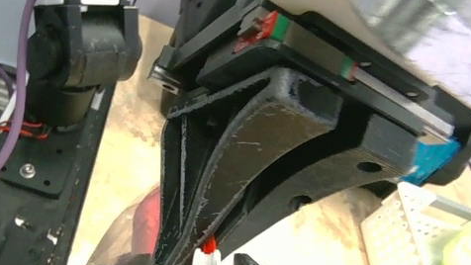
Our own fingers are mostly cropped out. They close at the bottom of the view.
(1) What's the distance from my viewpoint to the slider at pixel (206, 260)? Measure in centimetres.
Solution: roughly 17.5 cm
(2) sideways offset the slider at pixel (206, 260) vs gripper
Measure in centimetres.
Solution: right 0.6 cm
